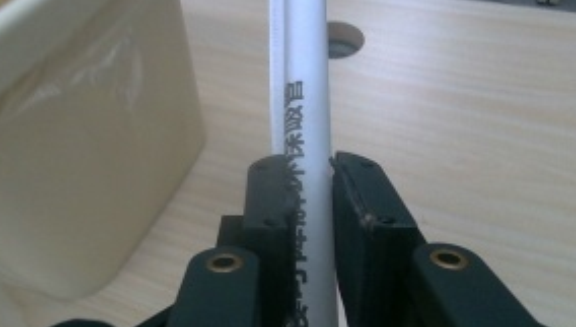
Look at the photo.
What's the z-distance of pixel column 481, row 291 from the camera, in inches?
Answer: The range from the camera to pixel column 481, row 291 is 2.5 inches.
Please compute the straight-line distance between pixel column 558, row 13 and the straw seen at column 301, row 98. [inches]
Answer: Pixel column 558, row 13 and the straw seen at column 301, row 98 are 13.8 inches apart.
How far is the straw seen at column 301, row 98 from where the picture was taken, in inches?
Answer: The straw seen at column 301, row 98 appears at a camera distance of 4.2 inches.
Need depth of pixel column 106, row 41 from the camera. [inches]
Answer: Along the camera's viewing axis, pixel column 106, row 41 is 6.7 inches out.
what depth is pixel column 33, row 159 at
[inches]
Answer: In this image, the depth of pixel column 33, row 159 is roughly 6.2 inches.
